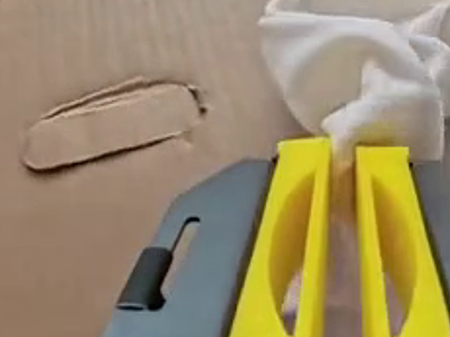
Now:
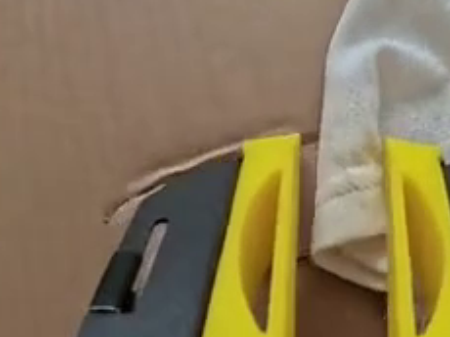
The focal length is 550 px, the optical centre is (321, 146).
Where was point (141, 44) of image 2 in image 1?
[62, 39]
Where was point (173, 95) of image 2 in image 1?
[75, 64]
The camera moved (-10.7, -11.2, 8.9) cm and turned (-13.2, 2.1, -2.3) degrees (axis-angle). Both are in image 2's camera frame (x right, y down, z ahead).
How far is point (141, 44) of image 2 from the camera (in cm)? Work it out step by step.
Same point in image 1: (62, 39)
Lens distortion: too large to triangulate
Depth ≈ 22.2 cm
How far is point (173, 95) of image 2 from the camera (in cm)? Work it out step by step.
Same point in image 1: (75, 64)
Lens distortion: too large to triangulate
Depth ≈ 21.5 cm
